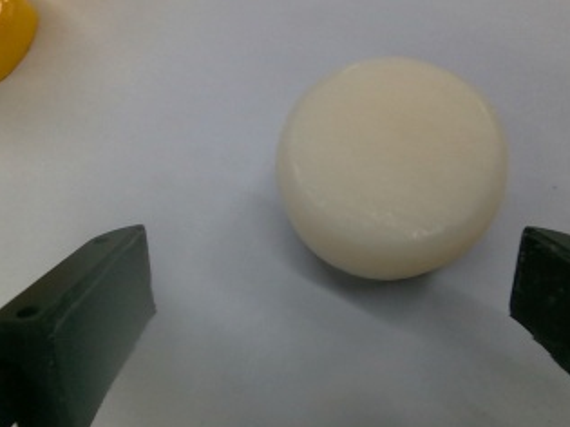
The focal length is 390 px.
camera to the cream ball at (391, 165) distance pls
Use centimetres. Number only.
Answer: 10.3
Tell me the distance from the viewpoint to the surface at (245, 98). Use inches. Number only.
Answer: 6.4
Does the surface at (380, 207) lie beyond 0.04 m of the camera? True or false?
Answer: true
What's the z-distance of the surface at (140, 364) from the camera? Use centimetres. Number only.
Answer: 13.1
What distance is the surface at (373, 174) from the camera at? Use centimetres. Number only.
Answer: 10.3
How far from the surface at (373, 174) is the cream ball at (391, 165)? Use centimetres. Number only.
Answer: 0.5
